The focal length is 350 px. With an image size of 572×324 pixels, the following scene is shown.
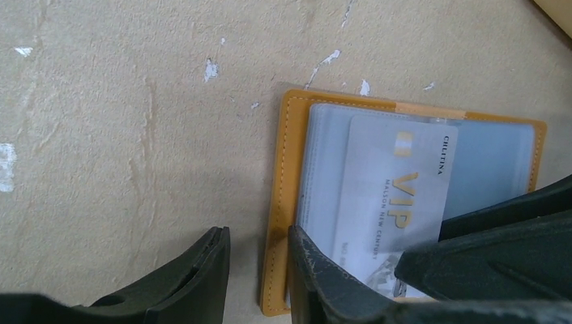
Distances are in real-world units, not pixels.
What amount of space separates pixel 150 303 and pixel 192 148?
0.270 ft

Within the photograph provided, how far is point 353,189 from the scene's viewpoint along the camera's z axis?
0.499 ft

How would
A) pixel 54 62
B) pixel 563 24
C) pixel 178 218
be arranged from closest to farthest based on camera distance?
1. pixel 54 62
2. pixel 178 218
3. pixel 563 24

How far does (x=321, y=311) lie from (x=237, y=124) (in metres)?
0.097

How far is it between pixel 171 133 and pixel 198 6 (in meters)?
0.050

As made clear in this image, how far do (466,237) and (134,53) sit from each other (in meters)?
0.146

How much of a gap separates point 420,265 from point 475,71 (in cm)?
10.7

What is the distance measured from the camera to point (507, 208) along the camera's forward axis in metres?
0.159

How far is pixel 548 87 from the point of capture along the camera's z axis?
204 millimetres

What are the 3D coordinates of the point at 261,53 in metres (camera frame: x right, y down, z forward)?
(-0.010, -0.045, 0.145)

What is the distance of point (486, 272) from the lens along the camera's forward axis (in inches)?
5.16

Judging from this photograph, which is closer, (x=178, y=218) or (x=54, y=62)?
(x=54, y=62)

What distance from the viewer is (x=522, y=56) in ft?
0.636

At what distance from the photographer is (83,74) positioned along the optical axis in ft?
0.408

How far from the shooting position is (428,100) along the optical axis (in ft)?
0.581

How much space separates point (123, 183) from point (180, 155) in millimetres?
24

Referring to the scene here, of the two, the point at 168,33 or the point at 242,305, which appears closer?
the point at 168,33

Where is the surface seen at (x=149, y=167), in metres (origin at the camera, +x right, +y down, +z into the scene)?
(-0.054, 0.002, 0.137)

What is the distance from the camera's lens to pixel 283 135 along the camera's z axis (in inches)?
5.86

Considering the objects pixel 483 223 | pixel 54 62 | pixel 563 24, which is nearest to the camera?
pixel 54 62

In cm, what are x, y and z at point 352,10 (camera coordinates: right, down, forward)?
(2.9, -6.7, 15.6)

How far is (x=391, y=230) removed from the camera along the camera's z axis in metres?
0.160

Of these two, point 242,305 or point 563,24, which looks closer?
point 242,305
